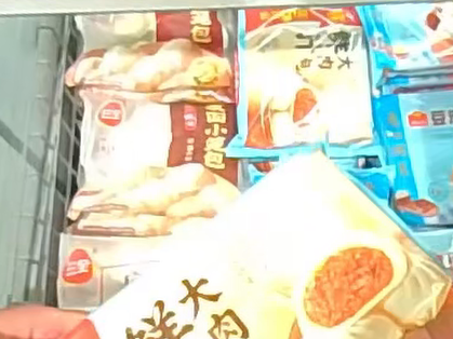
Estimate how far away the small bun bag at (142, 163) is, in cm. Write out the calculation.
Opposite edges: (80, 163), (237, 163)
True size ~ 22.5 cm
Size in pixels = 237 - 80 = 157 px
Focal length ~ 730 px
Distance = focal length * true size / size in pixels = 730 * 22.5 / 157 = 104.6 cm
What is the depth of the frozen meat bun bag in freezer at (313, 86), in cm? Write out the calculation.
Opposite edges: (305, 7), (305, 146)
True size ~ 20.5 cm
Size in pixels = 146 - 7 = 139 px
Distance = focal length * true size / size in pixels = 730 * 20.5 / 139 = 107.7 cm
